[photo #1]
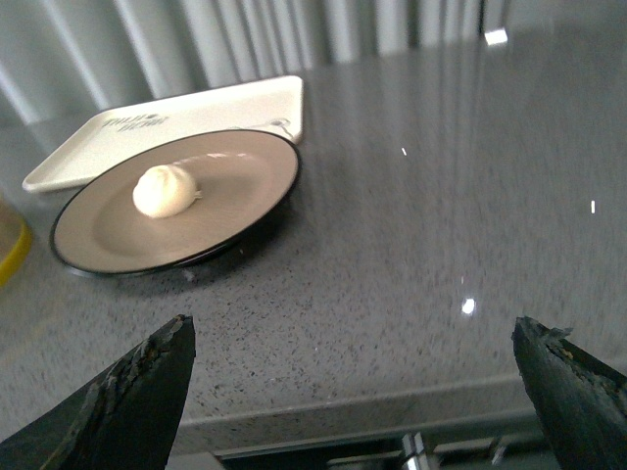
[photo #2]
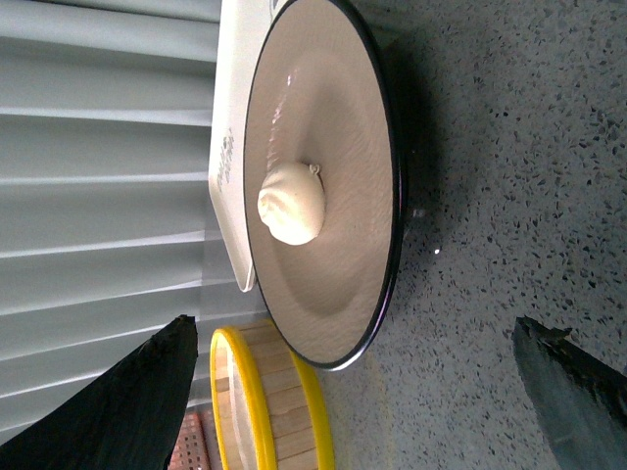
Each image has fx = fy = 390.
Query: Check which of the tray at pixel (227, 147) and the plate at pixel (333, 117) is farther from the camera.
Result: the tray
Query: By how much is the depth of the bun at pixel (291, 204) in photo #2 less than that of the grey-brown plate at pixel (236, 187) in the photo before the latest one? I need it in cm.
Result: 13.0 cm
